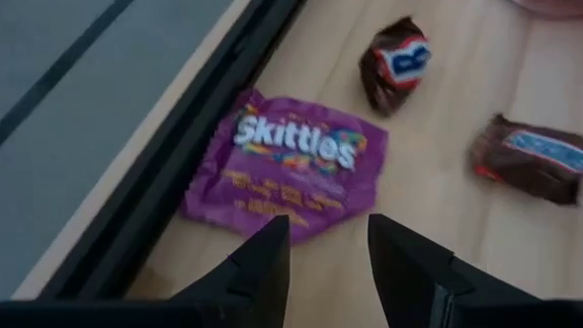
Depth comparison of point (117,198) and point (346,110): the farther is point (346,110).
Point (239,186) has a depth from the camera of 5.7in.
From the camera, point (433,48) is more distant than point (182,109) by 1.6in.
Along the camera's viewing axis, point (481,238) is 5.6in out.
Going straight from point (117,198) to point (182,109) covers 1.8in.
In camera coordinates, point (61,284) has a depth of 4.6in.
